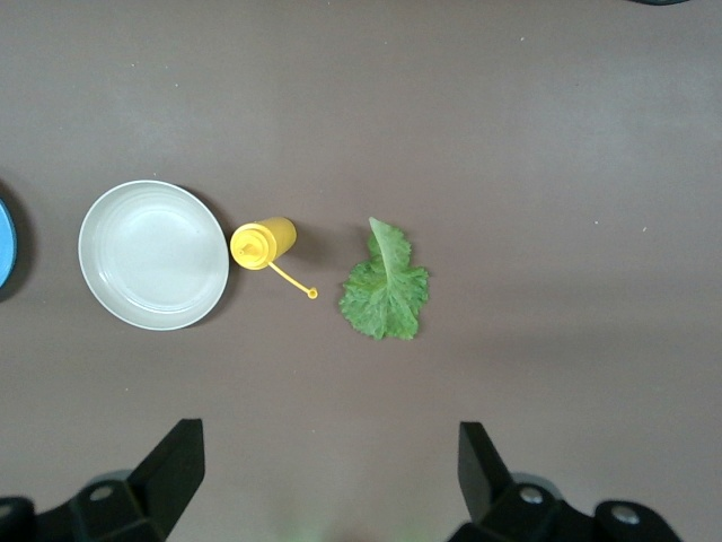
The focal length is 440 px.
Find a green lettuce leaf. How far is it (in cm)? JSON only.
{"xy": [386, 288], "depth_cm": 57.2}
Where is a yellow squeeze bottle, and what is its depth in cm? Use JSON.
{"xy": [263, 243], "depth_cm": 43.0}
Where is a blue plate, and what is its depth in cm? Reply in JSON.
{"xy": [3, 243], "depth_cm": 57.3}
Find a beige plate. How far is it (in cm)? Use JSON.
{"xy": [153, 255], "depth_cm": 58.4}
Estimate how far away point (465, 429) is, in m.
0.14
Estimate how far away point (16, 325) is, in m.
0.61
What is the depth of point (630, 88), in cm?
53.5
